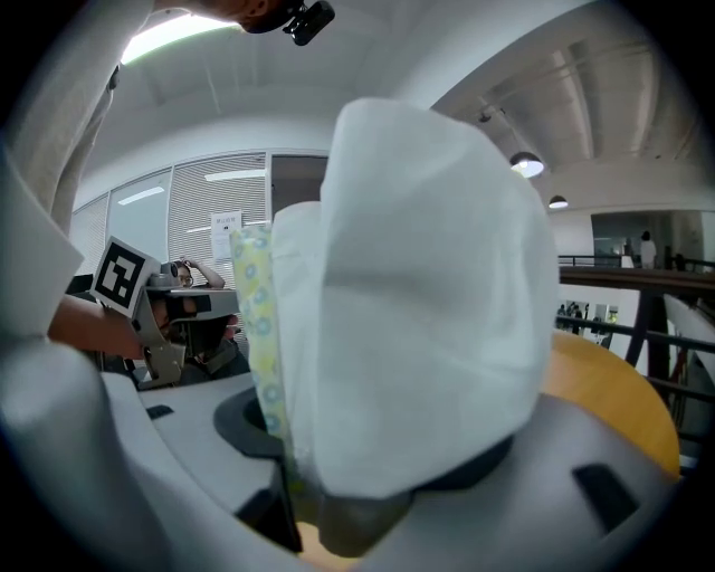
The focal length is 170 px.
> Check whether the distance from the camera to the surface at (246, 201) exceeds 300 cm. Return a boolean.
false
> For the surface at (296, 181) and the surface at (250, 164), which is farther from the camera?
the surface at (296, 181)
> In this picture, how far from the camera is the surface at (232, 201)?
122 cm
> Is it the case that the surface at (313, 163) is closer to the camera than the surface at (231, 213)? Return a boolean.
false
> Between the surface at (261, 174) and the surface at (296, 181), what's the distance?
36 cm
